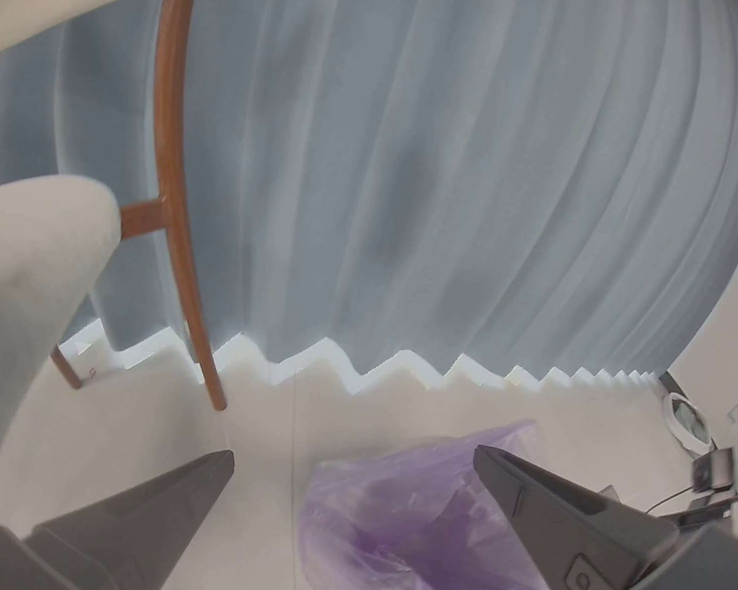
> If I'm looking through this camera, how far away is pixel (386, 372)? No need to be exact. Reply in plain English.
From the lens, pixel (386, 372) is about 65 cm away.
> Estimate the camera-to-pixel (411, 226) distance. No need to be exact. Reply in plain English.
The range from the camera to pixel (411, 226) is 40 cm.
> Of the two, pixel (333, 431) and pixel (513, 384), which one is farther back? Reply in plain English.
Given pixel (333, 431) and pixel (513, 384), the farther one from the lens is pixel (513, 384).
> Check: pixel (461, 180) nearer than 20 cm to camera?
no
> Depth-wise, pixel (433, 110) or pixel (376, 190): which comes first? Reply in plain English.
In the comparison between pixel (433, 110) and pixel (376, 190), the closer to the camera is pixel (433, 110).
